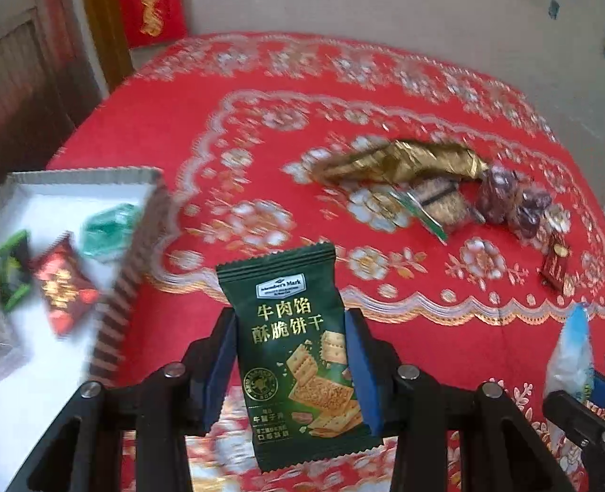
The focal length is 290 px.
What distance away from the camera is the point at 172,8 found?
0.43 metres

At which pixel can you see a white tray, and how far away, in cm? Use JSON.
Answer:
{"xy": [56, 197], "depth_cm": 22.3}

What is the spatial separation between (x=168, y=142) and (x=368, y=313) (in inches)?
10.27

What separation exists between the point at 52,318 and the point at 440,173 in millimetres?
342

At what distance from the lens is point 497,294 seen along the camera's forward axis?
8.08 inches

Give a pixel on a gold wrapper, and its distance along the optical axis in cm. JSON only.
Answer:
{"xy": [402, 161], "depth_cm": 24.1}

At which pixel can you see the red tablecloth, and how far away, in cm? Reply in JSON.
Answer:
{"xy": [246, 129], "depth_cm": 29.1}

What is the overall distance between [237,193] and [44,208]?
0.22m

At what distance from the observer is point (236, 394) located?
15.7 centimetres

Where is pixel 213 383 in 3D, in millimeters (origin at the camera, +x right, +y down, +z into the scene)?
(-25, 40, 74)

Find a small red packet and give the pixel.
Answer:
[556, 265]

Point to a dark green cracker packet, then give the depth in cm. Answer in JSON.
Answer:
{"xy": [293, 324], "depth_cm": 11.2}

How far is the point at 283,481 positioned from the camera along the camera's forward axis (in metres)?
0.13

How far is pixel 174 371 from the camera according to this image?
0.240ft

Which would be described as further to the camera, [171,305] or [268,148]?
[268,148]

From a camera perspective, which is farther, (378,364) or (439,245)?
(439,245)

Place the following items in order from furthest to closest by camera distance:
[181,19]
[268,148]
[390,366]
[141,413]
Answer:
[181,19] → [268,148] → [390,366] → [141,413]

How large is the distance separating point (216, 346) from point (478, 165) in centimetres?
26.7

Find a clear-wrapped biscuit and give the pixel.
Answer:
(439,203)

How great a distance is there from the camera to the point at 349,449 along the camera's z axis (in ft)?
0.32

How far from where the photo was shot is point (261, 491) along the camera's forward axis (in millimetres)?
124

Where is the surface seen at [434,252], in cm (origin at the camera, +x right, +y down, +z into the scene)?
(10.9, 0.5, 22.3)

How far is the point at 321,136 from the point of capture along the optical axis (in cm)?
29.2
